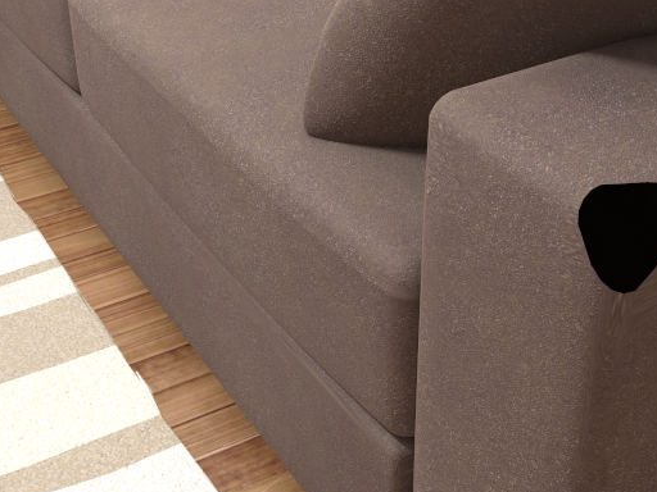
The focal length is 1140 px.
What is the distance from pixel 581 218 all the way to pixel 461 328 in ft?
0.81

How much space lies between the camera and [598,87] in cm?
101

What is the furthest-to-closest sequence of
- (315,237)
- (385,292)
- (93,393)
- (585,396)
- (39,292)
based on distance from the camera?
(39,292), (93,393), (315,237), (385,292), (585,396)

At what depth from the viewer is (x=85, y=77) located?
1895 millimetres

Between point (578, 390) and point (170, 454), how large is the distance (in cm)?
90

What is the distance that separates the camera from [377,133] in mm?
1320

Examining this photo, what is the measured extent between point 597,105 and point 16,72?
1649 mm

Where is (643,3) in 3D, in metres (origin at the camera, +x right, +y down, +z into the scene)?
(0.29, -0.22, 1.04)

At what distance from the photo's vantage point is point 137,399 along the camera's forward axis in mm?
1803

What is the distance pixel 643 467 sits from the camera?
3.31 ft

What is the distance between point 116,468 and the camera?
168cm

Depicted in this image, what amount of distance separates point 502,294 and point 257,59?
669 mm

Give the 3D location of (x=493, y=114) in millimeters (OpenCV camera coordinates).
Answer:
(141, -112, 972)

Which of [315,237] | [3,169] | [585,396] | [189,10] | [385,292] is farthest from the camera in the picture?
[3,169]

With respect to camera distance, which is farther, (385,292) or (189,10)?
(189,10)

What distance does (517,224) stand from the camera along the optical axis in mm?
941

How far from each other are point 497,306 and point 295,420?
22.4 inches

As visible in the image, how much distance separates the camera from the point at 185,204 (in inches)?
63.6

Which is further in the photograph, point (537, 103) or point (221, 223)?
point (221, 223)

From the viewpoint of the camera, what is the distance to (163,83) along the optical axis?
5.13ft

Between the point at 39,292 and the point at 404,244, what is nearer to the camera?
the point at 404,244

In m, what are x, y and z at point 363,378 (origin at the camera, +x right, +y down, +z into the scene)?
(0.04, 0.15, 1.28)

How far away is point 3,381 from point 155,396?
0.25m
